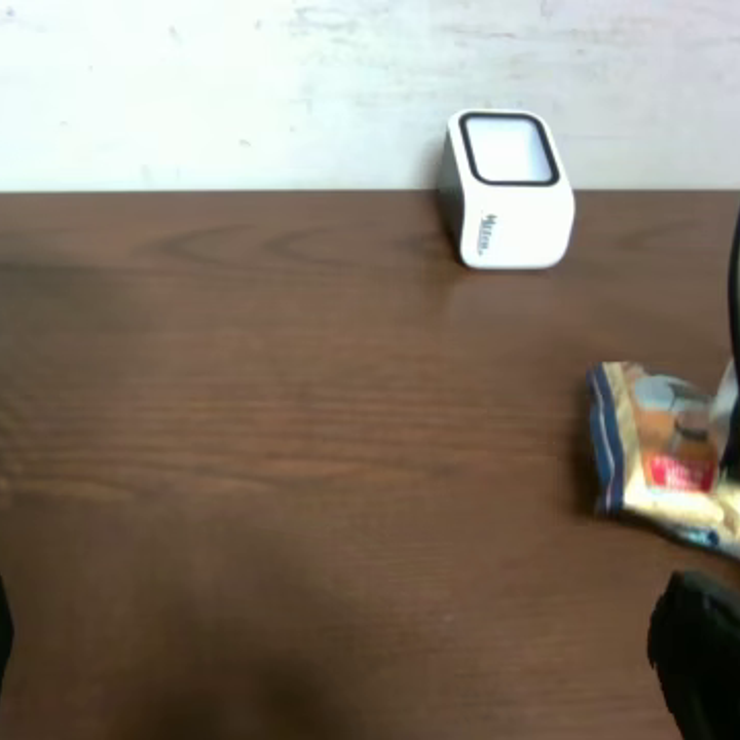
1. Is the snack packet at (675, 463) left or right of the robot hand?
right
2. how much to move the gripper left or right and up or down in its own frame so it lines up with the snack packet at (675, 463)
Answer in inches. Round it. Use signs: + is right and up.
6, -4
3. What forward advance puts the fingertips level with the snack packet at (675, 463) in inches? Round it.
7
